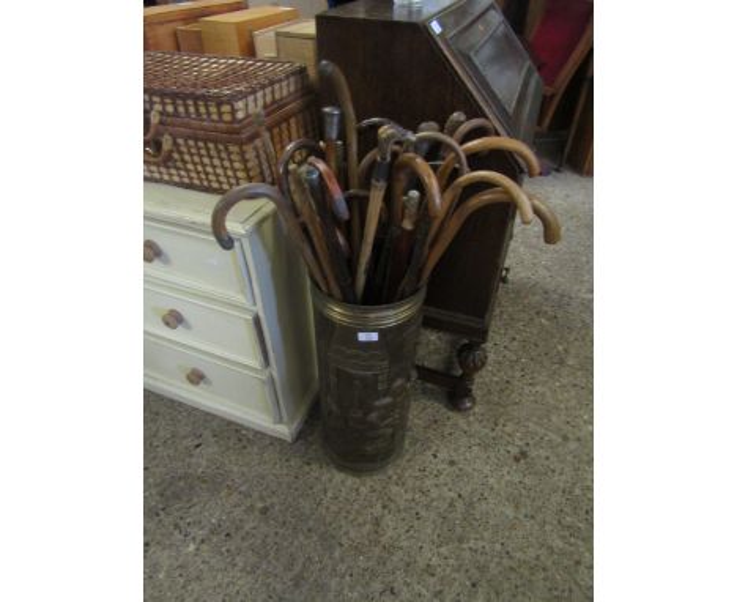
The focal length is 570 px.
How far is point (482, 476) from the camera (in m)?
1.46
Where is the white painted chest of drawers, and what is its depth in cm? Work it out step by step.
Position in the image: (225, 312)
Edges: (172, 186), (276, 435)
Apparent size = sqrt((276 - 172)^2 + (435 - 186)^2) = 270 px
Physical size ≈ 62.9 cm
Depth = focal length * physical size / apparent size = 570 * 62.9 / 270 = 132.8 cm
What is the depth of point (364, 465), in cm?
141.3
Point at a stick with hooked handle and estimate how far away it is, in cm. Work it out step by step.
Position in the image: (282, 215)
Edges: (222, 196), (326, 282)
Apparent size = sqrt((326 - 222)^2 + (282 - 196)^2) = 135 px
Physical size ≈ 23.4 cm
Depth = focal length * physical size / apparent size = 570 * 23.4 / 135 = 98.8 cm
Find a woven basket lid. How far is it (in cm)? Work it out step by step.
Position in the image: (216, 85)
Edges: (144, 85), (307, 84)
Apparent size = sqrt((307 - 144)^2 + (85 - 84)^2) = 163 px
Physical size ≈ 33.9 cm
Depth = focal length * physical size / apparent size = 570 * 33.9 / 163 = 118.5 cm
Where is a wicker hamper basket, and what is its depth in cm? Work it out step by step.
Position in the image: (219, 117)
Edges: (145, 131), (312, 101)
Apparent size = sqrt((312 - 145)^2 + (131 - 101)^2) = 170 px
Physical size ≈ 35.2 cm
Depth = focal length * physical size / apparent size = 570 * 35.2 / 170 = 118.0 cm
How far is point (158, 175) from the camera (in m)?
1.26
